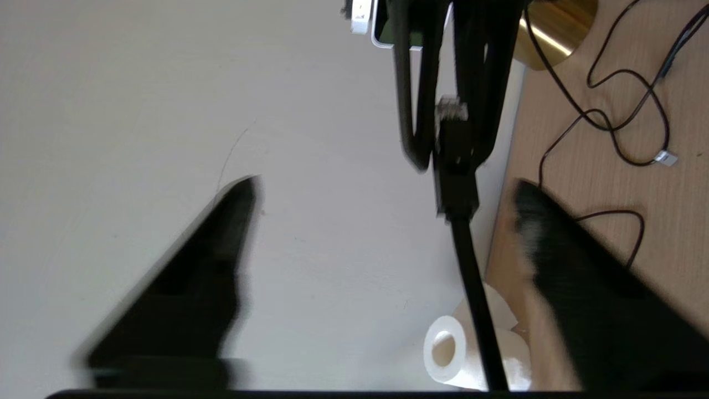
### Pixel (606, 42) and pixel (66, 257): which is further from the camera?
pixel (606, 42)

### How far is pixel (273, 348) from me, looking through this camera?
0.417 m

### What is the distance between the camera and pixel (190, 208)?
0.408 m

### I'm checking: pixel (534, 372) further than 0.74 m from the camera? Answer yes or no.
no

